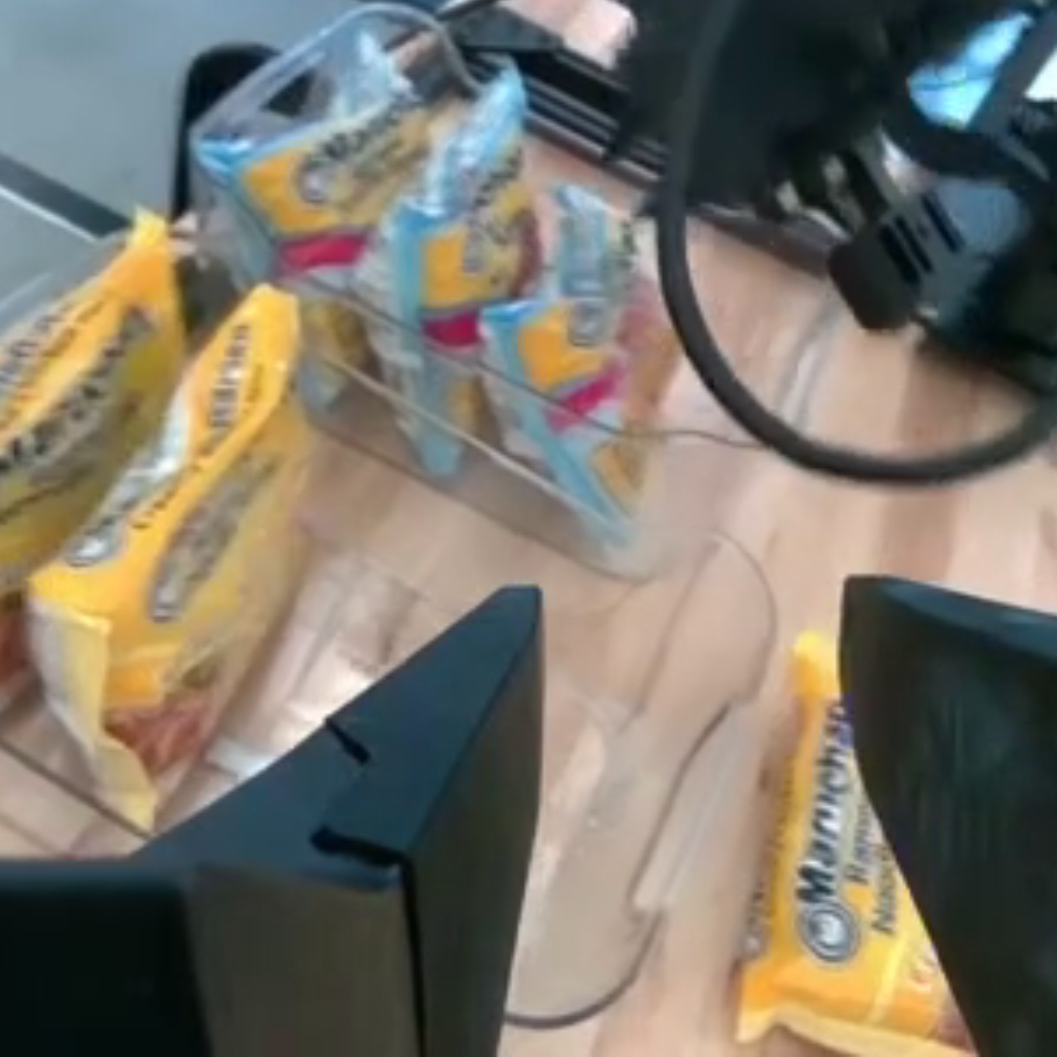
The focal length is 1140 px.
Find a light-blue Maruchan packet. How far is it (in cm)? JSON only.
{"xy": [453, 257], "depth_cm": 44.5}
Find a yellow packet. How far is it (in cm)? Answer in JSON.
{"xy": [841, 981], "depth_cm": 37.3}
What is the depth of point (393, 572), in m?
0.457
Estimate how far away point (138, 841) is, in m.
0.358
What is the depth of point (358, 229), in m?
0.472
